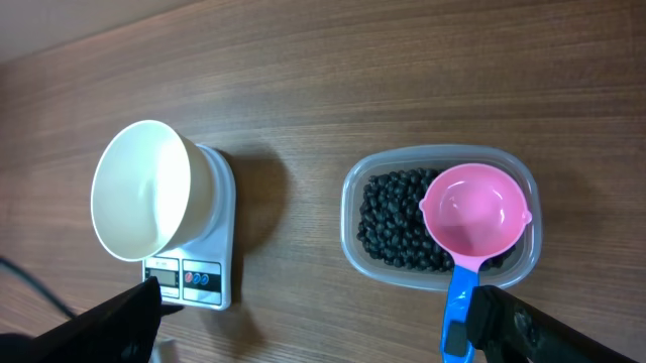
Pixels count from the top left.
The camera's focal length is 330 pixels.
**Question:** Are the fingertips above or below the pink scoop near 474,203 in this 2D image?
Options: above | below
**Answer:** below

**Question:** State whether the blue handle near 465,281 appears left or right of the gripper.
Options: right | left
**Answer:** right

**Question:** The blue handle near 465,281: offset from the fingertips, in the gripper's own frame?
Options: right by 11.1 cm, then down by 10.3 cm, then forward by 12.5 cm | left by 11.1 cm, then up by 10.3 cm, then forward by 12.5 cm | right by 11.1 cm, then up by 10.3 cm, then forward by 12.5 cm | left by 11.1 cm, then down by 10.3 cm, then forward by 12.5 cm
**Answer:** right by 11.1 cm, then down by 10.3 cm, then forward by 12.5 cm

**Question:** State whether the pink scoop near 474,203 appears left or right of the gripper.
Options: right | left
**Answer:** right

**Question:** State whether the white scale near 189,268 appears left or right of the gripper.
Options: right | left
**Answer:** left

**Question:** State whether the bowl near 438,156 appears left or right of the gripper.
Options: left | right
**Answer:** right

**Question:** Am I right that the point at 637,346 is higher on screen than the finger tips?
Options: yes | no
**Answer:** no

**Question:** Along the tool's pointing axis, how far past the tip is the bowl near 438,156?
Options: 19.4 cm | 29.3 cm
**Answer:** 19.4 cm

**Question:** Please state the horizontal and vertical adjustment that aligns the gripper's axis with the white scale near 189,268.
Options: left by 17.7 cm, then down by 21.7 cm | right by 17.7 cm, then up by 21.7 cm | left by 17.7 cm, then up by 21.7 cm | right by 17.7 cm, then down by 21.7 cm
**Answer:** left by 17.7 cm, then down by 21.7 cm

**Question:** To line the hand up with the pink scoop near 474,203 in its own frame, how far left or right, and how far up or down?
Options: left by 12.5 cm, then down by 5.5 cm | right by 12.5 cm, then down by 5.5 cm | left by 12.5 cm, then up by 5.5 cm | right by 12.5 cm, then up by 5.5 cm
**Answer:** right by 12.5 cm, then down by 5.5 cm

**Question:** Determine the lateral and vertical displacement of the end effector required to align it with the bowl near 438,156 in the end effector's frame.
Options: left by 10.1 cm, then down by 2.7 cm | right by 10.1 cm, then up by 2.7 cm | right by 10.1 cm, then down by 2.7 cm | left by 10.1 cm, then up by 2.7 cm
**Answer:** right by 10.1 cm, then down by 2.7 cm

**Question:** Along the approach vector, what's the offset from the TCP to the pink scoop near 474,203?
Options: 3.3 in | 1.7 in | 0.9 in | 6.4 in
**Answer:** 6.4 in

